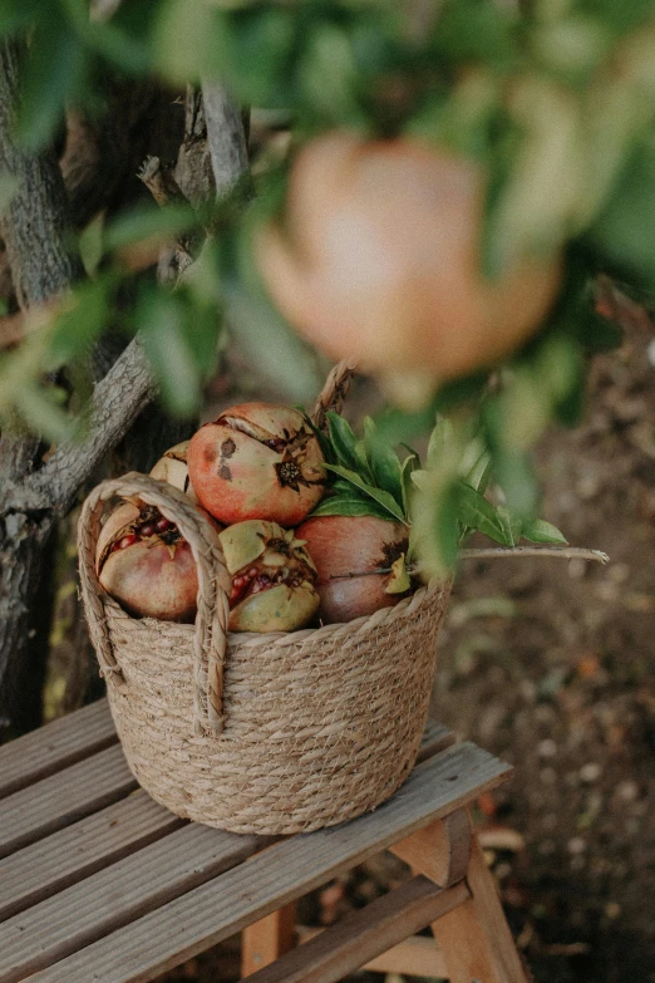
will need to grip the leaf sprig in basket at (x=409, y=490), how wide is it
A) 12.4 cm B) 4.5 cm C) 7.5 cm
A
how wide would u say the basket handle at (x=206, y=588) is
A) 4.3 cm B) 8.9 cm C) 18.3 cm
B
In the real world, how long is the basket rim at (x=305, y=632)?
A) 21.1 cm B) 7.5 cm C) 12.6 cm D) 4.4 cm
A
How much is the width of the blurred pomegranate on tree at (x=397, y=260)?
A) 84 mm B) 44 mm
A
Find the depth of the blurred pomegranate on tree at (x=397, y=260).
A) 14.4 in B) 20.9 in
B
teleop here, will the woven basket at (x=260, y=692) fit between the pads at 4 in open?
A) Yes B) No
B
